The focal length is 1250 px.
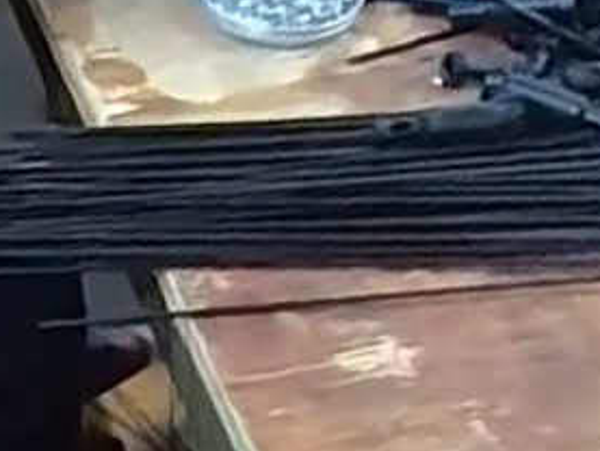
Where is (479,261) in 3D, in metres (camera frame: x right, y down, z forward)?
(0.073, 0.014, 0.561)

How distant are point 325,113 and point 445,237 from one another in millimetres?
107

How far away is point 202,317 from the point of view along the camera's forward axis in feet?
1.697

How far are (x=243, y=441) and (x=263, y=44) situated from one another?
0.285 meters

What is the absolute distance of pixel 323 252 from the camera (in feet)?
1.813

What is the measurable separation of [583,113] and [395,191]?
0.104 m

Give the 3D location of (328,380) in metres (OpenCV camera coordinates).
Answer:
(0.009, 0.059, 0.501)

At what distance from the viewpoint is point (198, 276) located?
1.773ft

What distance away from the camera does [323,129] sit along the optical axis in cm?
61.5

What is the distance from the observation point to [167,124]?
0.616 m

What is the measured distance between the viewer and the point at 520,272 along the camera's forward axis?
21.99 inches

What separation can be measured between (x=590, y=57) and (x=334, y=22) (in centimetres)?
13.1

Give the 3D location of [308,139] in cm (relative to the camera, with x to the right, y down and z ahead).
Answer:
(0.3, -4.1, 60.8)

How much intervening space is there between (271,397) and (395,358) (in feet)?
0.174

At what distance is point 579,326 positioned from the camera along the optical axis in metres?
0.540

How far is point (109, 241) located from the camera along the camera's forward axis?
538mm

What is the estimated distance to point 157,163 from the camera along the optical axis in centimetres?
58.3
